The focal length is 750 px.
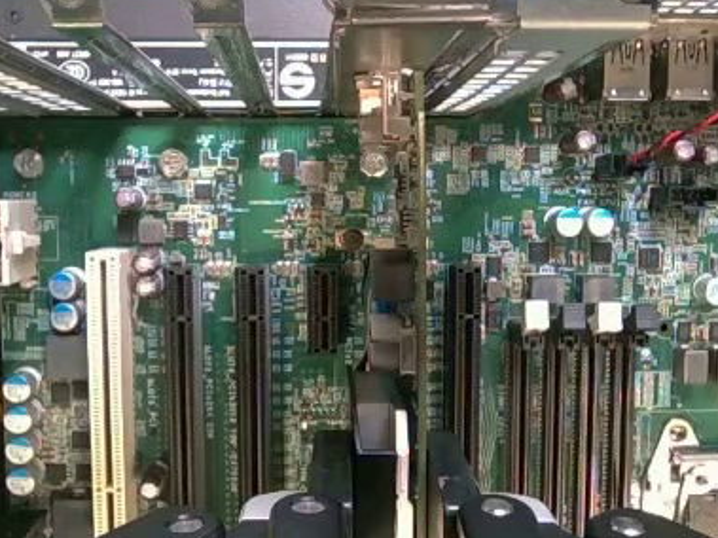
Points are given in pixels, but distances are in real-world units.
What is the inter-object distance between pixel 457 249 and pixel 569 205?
36 millimetres

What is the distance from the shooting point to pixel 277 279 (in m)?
0.221

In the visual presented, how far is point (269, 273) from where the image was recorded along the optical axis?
220 mm

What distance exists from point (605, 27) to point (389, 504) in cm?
8.7

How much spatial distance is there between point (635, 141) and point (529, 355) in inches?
2.79

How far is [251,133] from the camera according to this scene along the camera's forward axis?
0.713ft

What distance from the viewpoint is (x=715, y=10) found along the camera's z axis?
0.179m

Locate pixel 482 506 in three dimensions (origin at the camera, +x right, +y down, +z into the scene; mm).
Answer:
(19, 37, 116)

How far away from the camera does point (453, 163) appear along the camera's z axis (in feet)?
0.726

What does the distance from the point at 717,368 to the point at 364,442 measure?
0.140m

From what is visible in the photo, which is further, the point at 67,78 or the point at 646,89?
the point at 646,89

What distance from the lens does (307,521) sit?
108 mm

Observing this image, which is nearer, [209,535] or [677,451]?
[209,535]

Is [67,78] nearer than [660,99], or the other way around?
[67,78]

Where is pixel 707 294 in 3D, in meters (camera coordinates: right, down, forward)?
(0.101, 0.007, 0.221)

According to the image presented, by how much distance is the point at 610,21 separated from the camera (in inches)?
4.32

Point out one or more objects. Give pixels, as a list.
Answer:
- gpu (383, 364)

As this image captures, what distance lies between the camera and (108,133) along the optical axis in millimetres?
214
